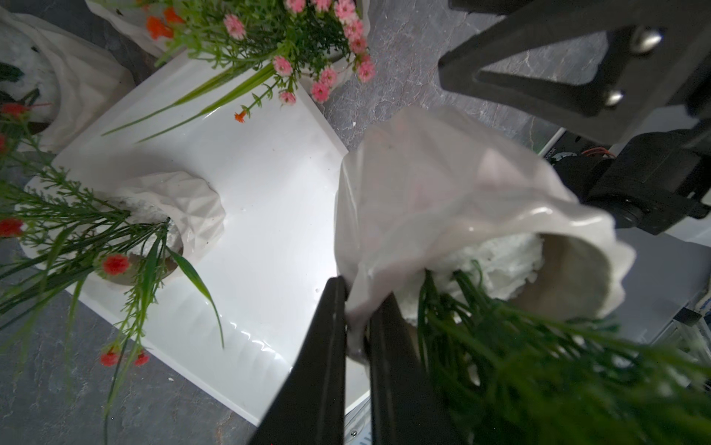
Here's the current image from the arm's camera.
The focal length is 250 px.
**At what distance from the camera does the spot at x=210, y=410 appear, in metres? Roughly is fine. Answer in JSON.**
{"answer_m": 0.33}

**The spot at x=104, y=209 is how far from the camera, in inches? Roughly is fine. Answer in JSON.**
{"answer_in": 8}

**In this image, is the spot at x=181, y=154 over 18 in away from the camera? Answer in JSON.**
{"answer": false}

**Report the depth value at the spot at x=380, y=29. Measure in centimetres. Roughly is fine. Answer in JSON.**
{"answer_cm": 30}

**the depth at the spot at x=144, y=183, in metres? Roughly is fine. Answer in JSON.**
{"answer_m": 0.23}

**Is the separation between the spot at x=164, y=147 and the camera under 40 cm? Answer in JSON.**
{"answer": true}

